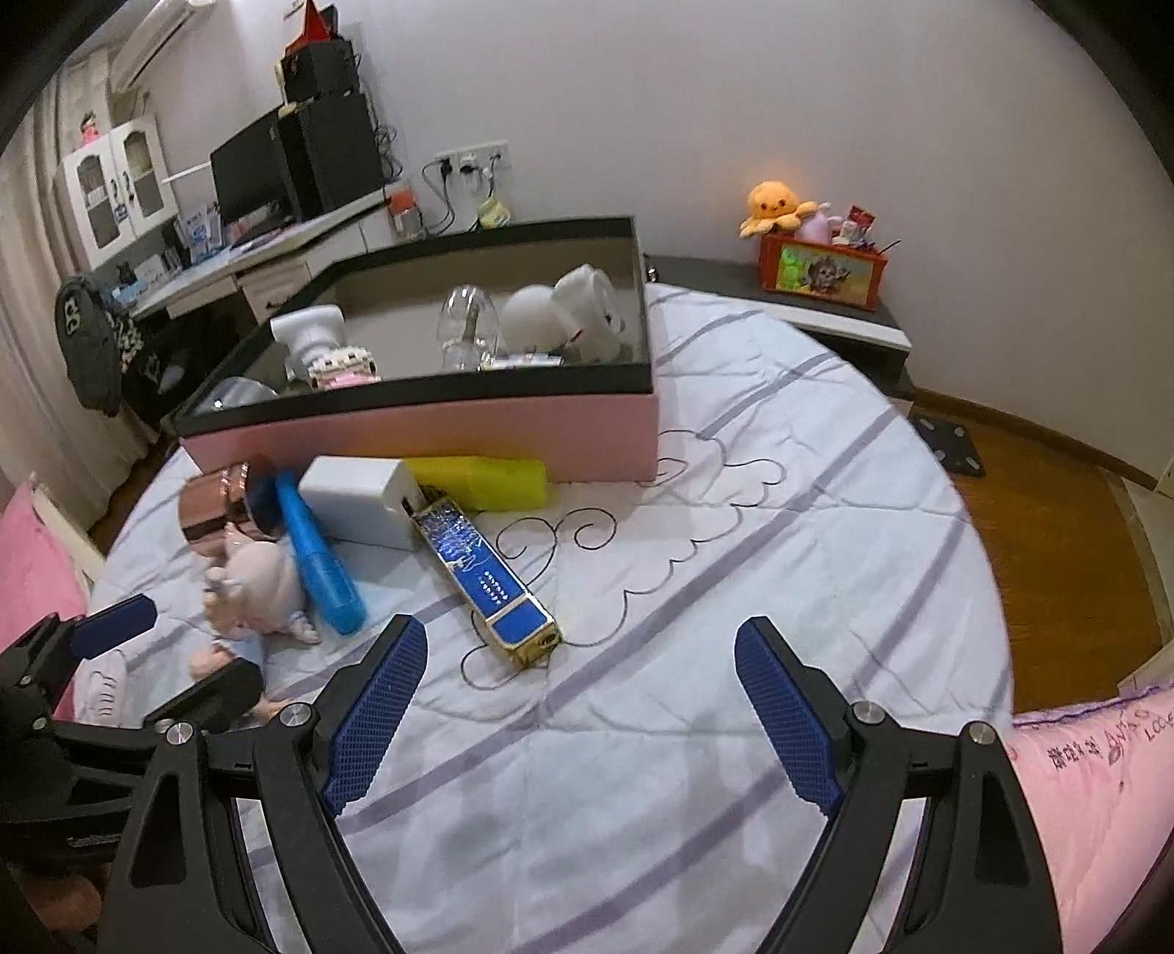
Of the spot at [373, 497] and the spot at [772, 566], the spot at [373, 497] is higher.
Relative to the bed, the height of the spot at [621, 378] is 2.0 in.
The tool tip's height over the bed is 1.0 in.
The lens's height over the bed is 5.7 in.
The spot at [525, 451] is 0.8 in above the bed.
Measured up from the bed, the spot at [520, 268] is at 0.9 in.
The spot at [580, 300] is 1.9 in above the bed.
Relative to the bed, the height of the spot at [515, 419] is 1.4 in.
